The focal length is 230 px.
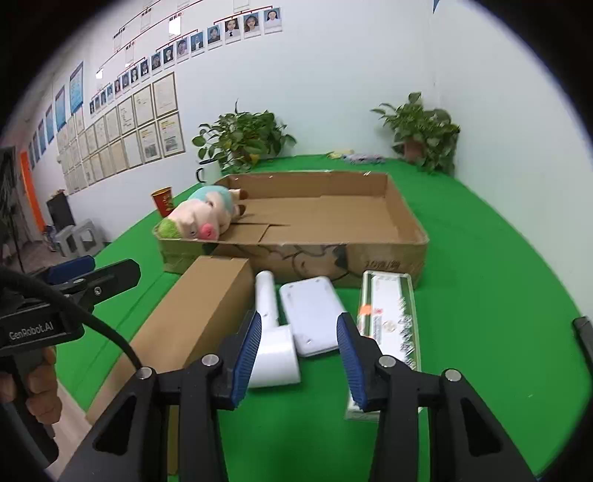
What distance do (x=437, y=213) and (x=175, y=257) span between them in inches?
23.08

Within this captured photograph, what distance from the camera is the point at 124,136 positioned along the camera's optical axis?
1325 mm

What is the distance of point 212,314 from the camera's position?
8.07 inches

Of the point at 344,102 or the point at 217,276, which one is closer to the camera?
the point at 217,276

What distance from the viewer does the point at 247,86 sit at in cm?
104.8

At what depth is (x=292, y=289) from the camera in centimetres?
27.9

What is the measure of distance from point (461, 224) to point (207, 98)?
4.940 ft

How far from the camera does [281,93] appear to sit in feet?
3.453

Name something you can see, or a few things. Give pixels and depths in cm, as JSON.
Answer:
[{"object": "shallow cardboard tray", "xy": [404, 223], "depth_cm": 35.4}, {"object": "white plastic hairdryer", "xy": [272, 345], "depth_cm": 18.4}]

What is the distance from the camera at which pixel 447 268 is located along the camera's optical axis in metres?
0.319

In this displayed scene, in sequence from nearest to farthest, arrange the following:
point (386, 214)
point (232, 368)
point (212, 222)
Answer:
point (232, 368), point (212, 222), point (386, 214)

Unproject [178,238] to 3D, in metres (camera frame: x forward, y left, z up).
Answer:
(0.333, 0.196, 0.027)

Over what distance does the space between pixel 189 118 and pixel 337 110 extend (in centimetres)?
97.5

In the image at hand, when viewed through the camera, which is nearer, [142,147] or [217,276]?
[217,276]

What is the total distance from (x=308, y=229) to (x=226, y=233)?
16.8cm

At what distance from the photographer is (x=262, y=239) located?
426mm

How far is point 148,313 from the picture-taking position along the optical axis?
11.04 inches

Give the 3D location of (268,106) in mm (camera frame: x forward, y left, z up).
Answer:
(1109, 177, 863)
